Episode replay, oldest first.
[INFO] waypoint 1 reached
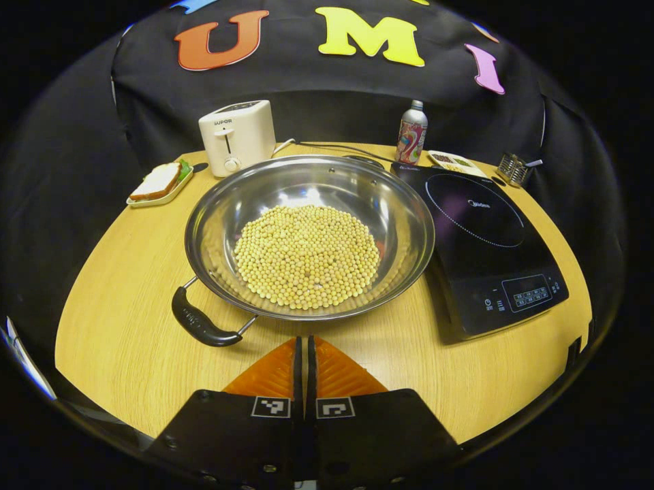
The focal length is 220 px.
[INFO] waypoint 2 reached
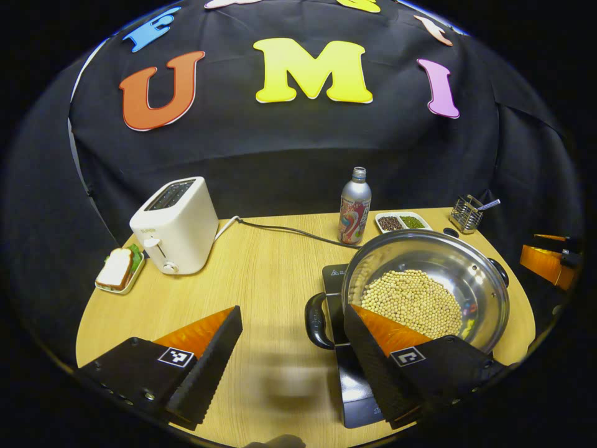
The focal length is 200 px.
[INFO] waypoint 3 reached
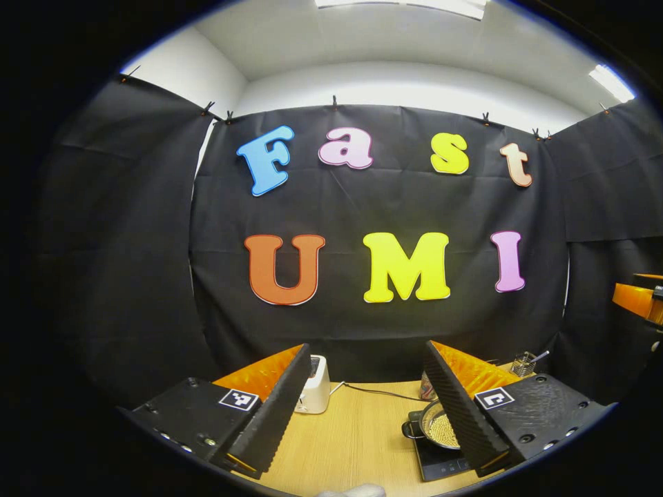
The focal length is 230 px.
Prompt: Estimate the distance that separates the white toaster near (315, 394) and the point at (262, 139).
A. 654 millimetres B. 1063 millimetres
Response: B.

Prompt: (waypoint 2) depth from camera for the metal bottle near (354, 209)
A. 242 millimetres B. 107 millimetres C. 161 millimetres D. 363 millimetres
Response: D.

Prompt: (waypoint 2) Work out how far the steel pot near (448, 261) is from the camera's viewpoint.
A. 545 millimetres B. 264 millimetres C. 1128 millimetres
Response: B.

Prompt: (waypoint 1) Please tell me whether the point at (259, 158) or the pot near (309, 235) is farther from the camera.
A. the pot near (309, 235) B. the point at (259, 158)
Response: B.

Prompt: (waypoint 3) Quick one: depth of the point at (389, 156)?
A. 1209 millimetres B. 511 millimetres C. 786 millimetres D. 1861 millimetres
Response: C.

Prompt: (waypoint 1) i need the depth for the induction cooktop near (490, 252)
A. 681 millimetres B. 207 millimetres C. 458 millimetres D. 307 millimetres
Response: B.

